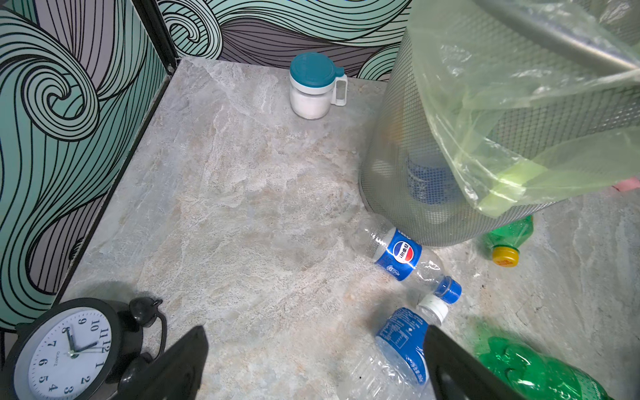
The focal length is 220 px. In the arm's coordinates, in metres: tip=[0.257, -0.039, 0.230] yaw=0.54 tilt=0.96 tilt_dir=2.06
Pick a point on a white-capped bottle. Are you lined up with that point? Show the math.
White-capped bottle: pixel (398, 336)
Spot straight below the gripper: (298, 336)
Error right in the image ≈ 0.111 m
Error up in the image ≈ 0.000 m
Image right, in the arm's axes = (cos(yaw), sin(yaw)) = (cos(0.54), sin(0.54)) = (0.858, 0.514)
Image up, in the arm's axes = (-sin(yaw), cos(yaw)) = (-0.514, 0.858)
Move = error right × image right + error up × image up = 0.111 × (0.858, 0.514) + 0.000 × (-0.514, 0.858) = (0.095, 0.057) m
Target = tip + move = (0.257, -0.039) + (0.095, 0.057) = (0.352, 0.018) m
Length of the move = √(0.095² + 0.057²) = 0.111 m
Lined up (within 0.02 m)? 0.111 ≥ 0.02, so no
